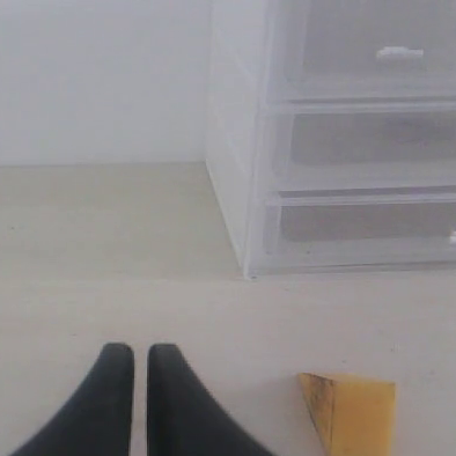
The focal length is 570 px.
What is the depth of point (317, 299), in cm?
45.8
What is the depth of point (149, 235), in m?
0.540
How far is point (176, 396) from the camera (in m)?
0.092
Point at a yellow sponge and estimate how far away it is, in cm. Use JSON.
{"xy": [352, 418], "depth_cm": 31.8}
